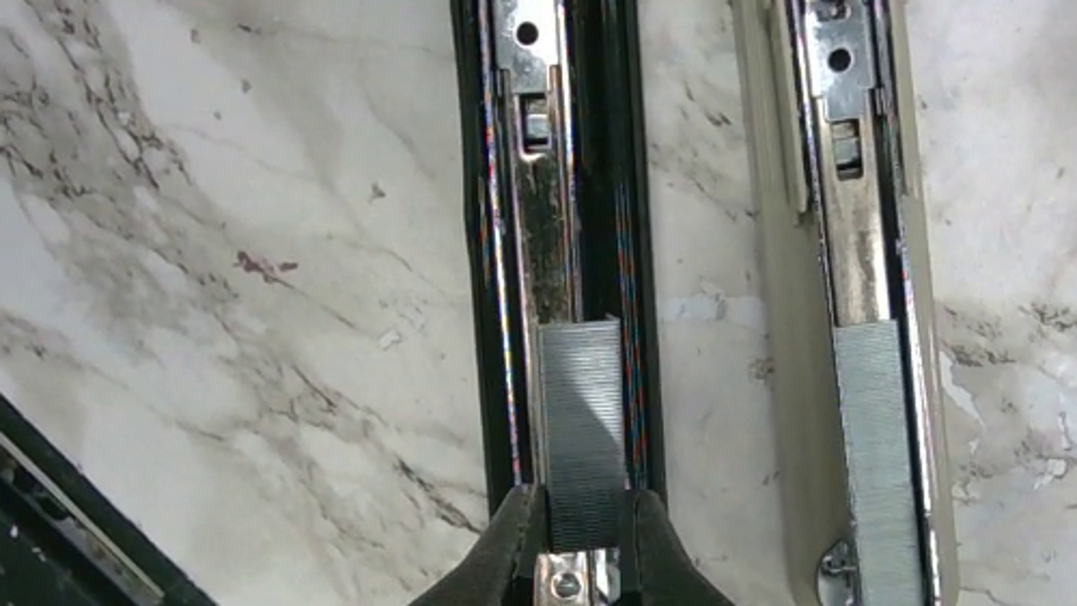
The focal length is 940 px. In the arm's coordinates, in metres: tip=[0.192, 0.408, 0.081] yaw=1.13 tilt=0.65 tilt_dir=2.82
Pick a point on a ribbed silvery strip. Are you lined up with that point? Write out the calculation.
Ribbed silvery strip: at (580, 348)
Spot straight below the gripper: (629, 416)
Error right in the image ≈ -0.001 m
Error up in the image ≈ 0.026 m
Image right, in the arm's axes = (cos(yaw), sin(yaw)) = (cos(1.13), sin(1.13)) = (0.427, 0.904)
Image up, in the arm's axes = (-sin(yaw), cos(yaw)) = (-0.904, 0.427)
Move = error right × image right + error up × image up = -0.001 × (0.427, 0.904) + 0.026 × (-0.904, 0.427) = (-0.024, 0.010) m
Goal = tip + move = (0.192, 0.408) + (-0.024, 0.010) = (0.168, 0.418) m
Length of the move = √((-0.024)² + 0.010²) = 0.026 m
Lined up (within 0.02 m)? 0.026 ≥ 0.02, so no
